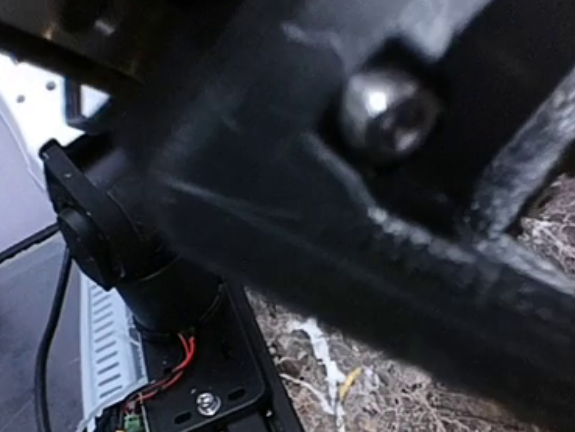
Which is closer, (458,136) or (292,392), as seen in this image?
(458,136)

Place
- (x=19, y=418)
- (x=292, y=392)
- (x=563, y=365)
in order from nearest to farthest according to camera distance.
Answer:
1. (x=563, y=365)
2. (x=292, y=392)
3. (x=19, y=418)

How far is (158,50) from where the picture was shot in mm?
49

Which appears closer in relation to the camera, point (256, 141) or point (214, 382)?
point (256, 141)

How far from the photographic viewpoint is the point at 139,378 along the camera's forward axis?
1.082ft

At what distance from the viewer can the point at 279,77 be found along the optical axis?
0.125 feet

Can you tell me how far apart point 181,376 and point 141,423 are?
1.54 inches

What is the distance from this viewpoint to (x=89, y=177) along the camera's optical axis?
263 millimetres

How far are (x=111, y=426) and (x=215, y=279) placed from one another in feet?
0.386

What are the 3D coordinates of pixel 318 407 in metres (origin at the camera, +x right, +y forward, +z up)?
(0.016, 0.283, -0.106)

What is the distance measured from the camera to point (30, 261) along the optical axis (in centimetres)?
48.5

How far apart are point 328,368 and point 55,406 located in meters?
0.193

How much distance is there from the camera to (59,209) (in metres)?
0.276

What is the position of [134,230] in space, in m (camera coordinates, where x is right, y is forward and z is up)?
(-0.079, 0.269, -0.006)

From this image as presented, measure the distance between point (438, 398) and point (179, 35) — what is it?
26.3cm

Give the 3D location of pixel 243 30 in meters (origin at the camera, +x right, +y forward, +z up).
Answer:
(-0.003, 0.039, 0.014)

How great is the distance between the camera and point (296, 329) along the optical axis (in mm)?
331

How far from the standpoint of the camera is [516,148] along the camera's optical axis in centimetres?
4.0

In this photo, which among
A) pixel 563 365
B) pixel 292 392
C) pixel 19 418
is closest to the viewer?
pixel 563 365

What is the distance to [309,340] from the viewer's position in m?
0.321

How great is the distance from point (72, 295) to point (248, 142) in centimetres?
42.9

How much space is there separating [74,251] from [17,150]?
26.4 cm

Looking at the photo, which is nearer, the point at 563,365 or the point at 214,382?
the point at 563,365
